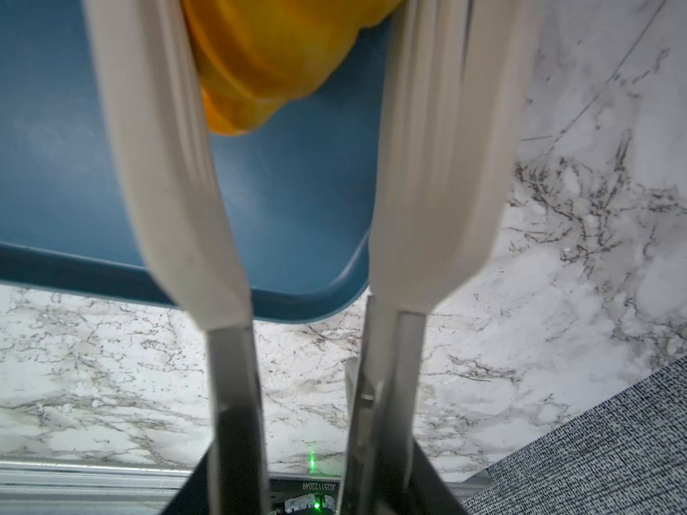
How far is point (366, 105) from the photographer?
0.105m

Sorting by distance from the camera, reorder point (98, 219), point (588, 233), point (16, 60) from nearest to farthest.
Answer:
point (16, 60) → point (98, 219) → point (588, 233)

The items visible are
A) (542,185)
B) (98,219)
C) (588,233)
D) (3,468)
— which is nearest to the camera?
(98,219)

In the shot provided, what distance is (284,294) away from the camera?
15.2 cm

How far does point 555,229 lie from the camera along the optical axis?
17.3 centimetres

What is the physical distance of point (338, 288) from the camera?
15.5 centimetres

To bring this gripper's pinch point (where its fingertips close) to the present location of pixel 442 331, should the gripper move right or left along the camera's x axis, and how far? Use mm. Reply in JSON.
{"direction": "right", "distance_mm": 78}

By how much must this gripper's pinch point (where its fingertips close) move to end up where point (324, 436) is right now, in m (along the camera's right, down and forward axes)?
(-0.009, 0.108, 0.177)

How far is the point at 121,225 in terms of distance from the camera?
111 millimetres

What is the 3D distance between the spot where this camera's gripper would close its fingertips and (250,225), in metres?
0.074

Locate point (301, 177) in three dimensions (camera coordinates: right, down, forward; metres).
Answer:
(-0.018, -0.031, 0.115)

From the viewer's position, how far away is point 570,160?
5.79 inches

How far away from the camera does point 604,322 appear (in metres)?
0.247

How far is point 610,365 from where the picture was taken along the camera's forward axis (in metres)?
0.296

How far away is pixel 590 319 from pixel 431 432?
0.574 feet

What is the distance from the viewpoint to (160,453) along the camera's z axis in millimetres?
233

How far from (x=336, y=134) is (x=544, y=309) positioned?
0.197 m

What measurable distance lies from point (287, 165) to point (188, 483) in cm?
9.5

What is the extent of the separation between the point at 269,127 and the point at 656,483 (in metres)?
0.533

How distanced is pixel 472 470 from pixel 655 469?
18.7 cm

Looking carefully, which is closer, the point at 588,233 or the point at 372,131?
the point at 372,131

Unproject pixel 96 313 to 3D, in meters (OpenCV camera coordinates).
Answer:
(-0.128, 0.027, 0.139)

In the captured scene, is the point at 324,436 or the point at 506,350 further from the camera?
the point at 324,436

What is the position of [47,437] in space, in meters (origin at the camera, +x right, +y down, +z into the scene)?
(-0.211, 0.121, 0.190)

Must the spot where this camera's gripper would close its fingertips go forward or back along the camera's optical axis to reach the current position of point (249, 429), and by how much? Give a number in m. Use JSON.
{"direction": "back", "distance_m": 0.039}

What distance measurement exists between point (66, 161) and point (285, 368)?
159 millimetres
